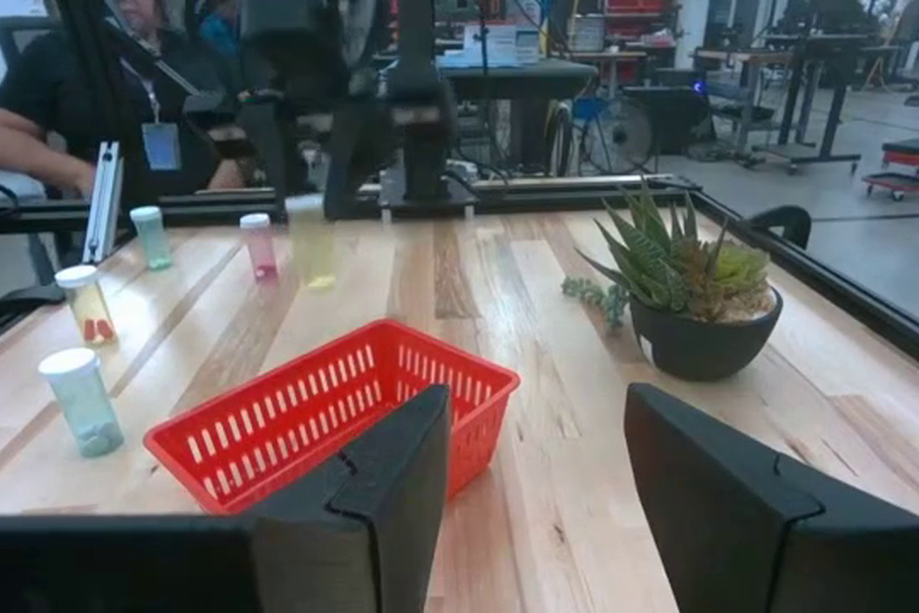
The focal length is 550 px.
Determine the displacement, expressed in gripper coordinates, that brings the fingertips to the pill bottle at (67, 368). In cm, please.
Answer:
24.3 cm left, 8.2 cm down and 17.5 cm forward
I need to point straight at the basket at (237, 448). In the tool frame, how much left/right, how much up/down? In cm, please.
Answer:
14.2 cm left and 11.5 cm down
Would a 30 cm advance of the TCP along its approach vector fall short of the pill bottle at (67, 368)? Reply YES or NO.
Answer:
NO
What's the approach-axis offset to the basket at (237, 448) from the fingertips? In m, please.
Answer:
Approximately 0.149 m
